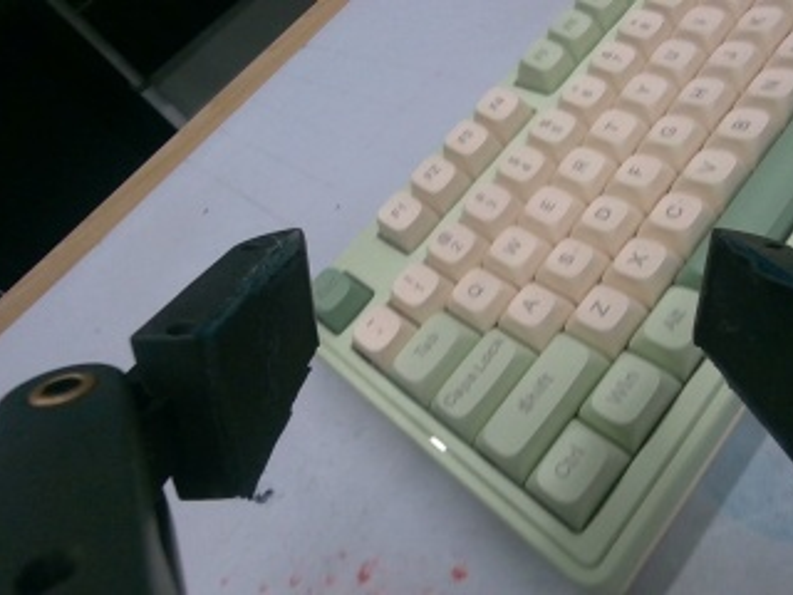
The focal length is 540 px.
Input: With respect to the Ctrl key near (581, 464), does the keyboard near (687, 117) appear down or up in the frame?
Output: up
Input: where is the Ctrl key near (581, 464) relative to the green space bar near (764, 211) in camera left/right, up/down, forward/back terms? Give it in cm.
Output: 5.5 left / 6.5 down / 1.9 back
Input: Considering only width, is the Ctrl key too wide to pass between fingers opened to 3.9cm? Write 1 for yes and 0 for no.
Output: 0
